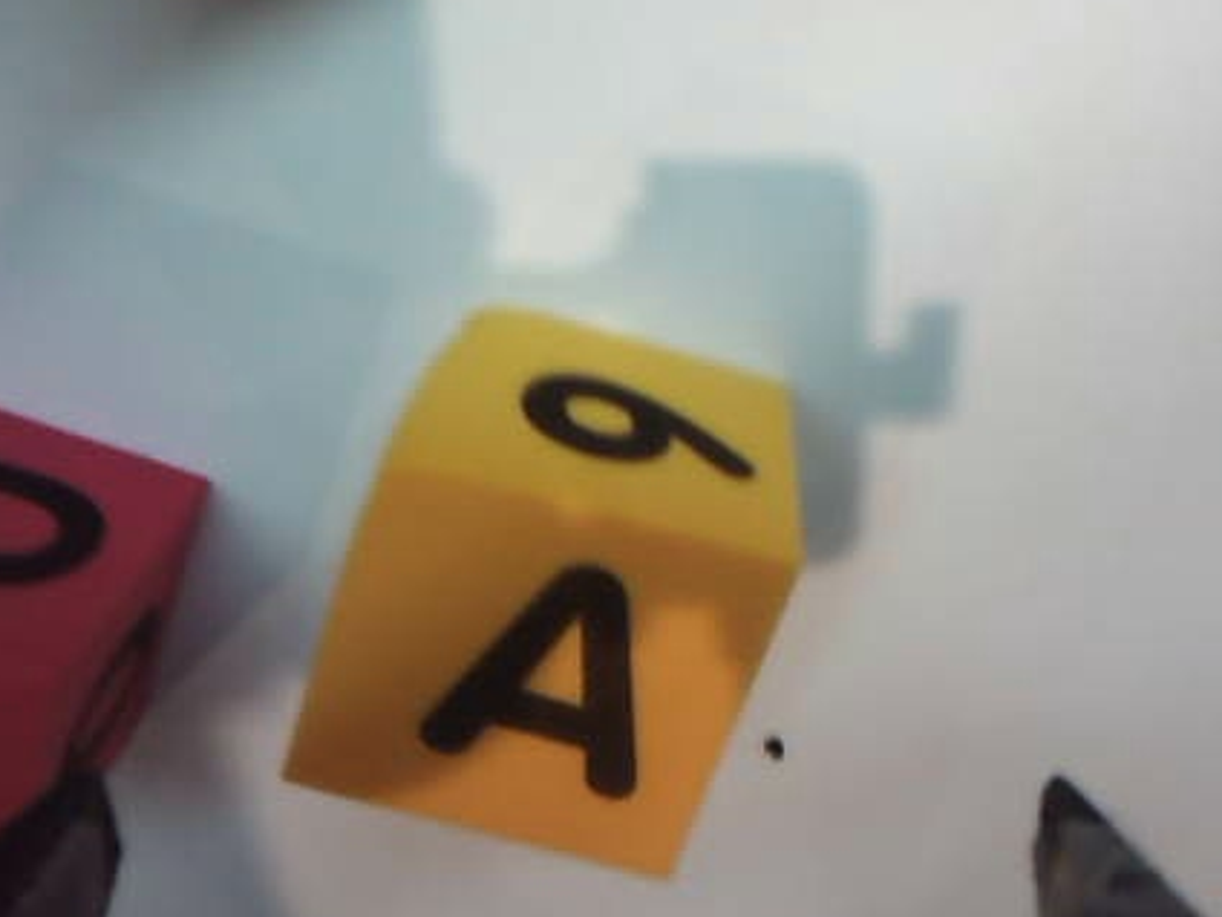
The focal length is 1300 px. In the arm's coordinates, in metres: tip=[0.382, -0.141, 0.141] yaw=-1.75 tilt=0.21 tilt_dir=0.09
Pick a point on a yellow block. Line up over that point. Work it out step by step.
Yellow block: pixel (549, 601)
Spot straight below the gripper: (647, 467)
Gap right in the picture ~ -0.011 m
Gap up in the picture ~ -0.014 m
Picture right, in the arm's axes = (cos(yaw), sin(yaw)) = (cos(-1.75), sin(-1.75)) = (-0.178, -0.984)
Picture up, in the arm's axes = (-sin(yaw), cos(yaw)) = (0.984, -0.178)
Move = gap right * picture right + gap up * picture up = -0.011 * (-0.178, -0.984) + (-0.014) * (0.984, -0.178) = (-0.012, 0.013) m
Goal = tip + move = (0.382, -0.141) + (-0.012, 0.013) = (0.370, -0.128) m
Length of the move = sqrt((-0.012)**2 + 0.013**2) = 0.018 m
Already lined up (within 0.02 m)? 0.018 < 0.02, so yes
